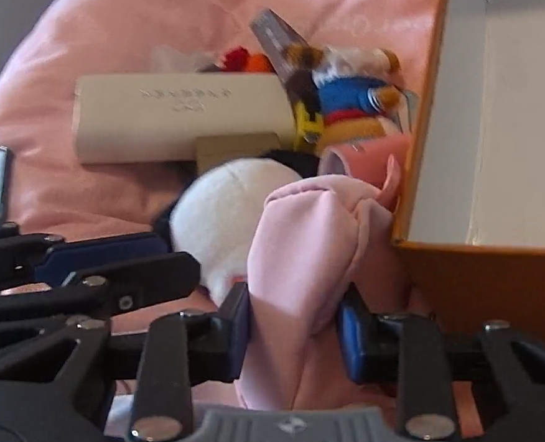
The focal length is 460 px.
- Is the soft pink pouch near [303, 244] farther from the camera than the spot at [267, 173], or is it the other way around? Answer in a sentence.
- In terms of distance to the camera, between the soft pink pouch near [303, 244] and the spot at [267, 173] the larger belongs to the spot at [267, 173].
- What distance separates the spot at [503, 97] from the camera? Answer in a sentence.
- The spot at [503, 97] sits 11.5 inches from the camera.
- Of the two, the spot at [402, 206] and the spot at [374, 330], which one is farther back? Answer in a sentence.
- In terms of distance to the camera, between the spot at [402, 206] and the spot at [374, 330] the larger belongs to the spot at [402, 206].
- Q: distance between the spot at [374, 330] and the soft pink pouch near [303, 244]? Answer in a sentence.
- From the spot at [374, 330] to the soft pink pouch near [303, 244] it is 1.3 inches.
